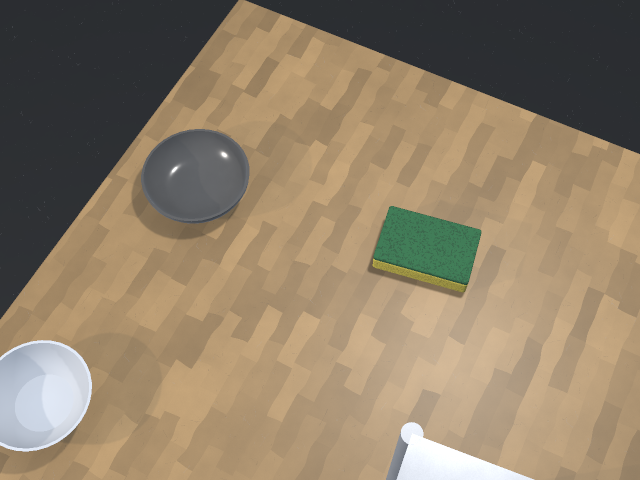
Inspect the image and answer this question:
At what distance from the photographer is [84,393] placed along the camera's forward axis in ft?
2.83

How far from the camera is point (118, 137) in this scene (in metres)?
2.10

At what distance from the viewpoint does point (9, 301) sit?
6.198 feet

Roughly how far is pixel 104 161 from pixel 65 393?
4.179ft

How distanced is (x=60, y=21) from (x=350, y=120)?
1534 mm

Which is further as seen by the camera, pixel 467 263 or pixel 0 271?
pixel 0 271

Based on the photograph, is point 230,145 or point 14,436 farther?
point 230,145

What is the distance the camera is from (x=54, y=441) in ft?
2.70

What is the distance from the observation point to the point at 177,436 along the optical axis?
858 mm

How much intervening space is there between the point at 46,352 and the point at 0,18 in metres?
1.71

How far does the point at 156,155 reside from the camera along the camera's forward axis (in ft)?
3.25

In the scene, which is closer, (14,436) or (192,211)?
(14,436)

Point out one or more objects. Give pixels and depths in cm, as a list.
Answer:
- bowl (41, 394): 87.7 cm

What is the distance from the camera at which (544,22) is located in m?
2.26

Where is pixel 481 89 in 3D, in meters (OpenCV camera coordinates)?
(0.432, -0.402, 2.156)

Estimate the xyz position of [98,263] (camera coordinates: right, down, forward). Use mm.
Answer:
(-262, 28, 954)

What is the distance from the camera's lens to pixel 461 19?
2.27 metres

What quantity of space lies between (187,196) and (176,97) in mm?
156
